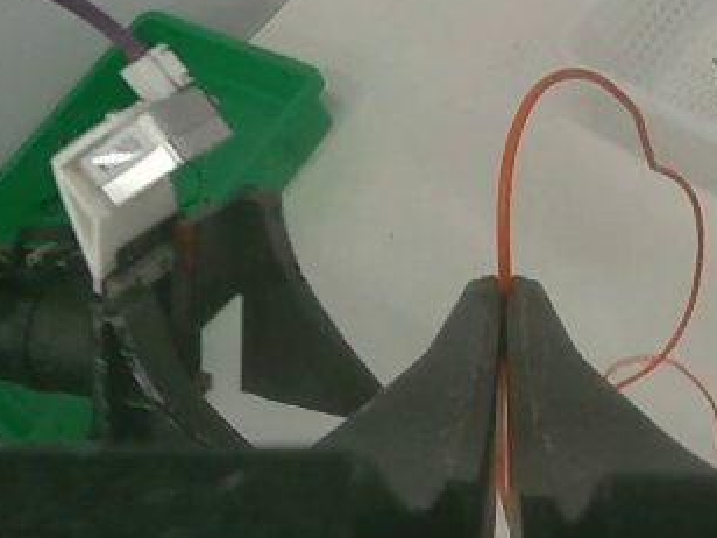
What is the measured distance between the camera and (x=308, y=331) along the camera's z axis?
431 mm

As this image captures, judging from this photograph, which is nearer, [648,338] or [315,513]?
[315,513]

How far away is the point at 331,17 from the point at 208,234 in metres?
0.554

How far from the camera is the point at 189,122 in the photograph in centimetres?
33.9

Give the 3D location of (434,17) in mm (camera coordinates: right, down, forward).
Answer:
(71, -236, 840)

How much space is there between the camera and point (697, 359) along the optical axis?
0.581m

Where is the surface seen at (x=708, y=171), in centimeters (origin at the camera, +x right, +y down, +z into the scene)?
(24.2, -6.7, 59.7)

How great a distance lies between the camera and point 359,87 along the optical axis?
833 millimetres

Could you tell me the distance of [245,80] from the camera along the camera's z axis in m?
0.858

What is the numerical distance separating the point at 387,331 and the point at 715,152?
275 millimetres

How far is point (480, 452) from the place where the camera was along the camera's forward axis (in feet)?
0.266

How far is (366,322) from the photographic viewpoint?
0.704m

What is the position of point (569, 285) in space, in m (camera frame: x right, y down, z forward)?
(0.153, 0.012, 0.646)

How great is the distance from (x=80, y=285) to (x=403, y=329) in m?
0.341

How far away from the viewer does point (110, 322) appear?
327mm

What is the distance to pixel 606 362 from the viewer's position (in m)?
0.607

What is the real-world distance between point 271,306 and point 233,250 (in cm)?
3.3

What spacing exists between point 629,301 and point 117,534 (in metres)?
0.619

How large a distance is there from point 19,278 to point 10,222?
1.753 feet
